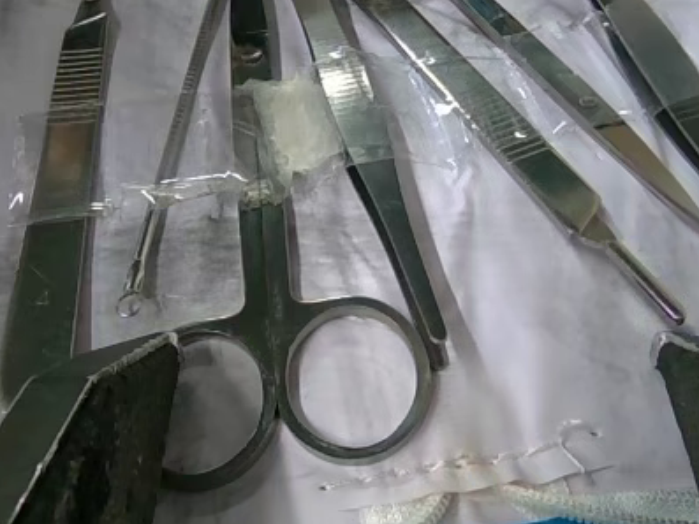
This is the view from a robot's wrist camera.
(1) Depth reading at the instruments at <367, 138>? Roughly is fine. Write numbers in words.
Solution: Twelve centimetres.
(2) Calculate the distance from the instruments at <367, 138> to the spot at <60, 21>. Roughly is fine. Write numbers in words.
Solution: Seven centimetres.
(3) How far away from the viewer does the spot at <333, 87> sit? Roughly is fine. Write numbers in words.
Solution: Thirteen centimetres.
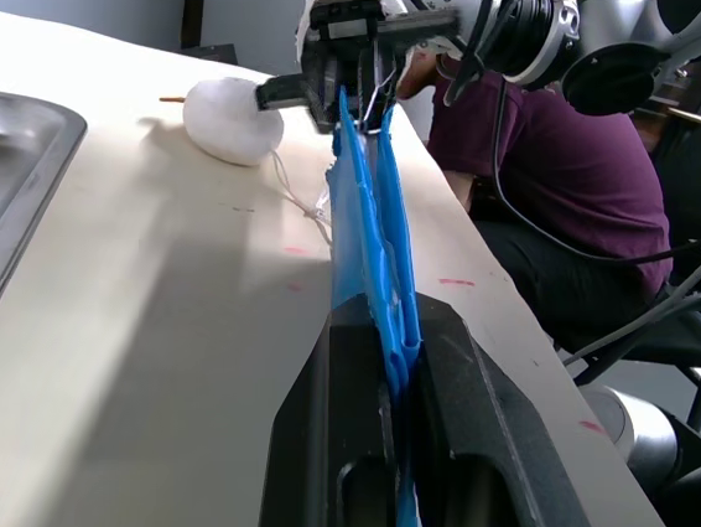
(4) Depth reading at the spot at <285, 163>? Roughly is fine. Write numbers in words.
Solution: Thirty-five centimetres.
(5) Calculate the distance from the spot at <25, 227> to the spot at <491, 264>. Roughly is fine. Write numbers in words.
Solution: Twenty-four centimetres.
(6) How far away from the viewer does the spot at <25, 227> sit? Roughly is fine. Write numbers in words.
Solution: Nineteen centimetres.
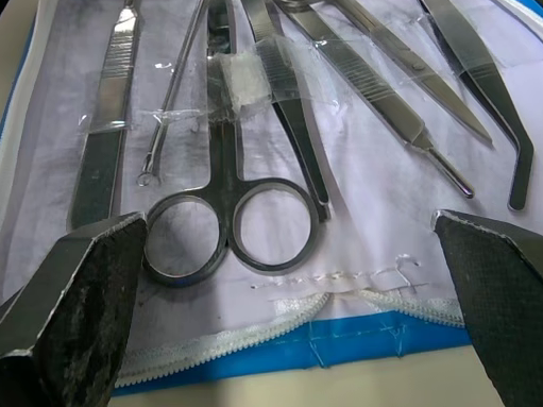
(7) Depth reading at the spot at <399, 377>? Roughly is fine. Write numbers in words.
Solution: Eight centimetres.
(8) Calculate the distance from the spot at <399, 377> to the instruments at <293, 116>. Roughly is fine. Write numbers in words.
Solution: Seven centimetres.
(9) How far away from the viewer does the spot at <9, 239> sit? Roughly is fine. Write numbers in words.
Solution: Nine centimetres.
